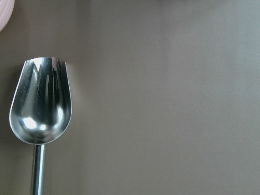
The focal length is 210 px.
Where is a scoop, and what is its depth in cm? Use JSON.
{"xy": [42, 108], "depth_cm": 35.3}
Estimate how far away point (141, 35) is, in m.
0.383
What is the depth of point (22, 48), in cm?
38.1
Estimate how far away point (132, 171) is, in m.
0.370
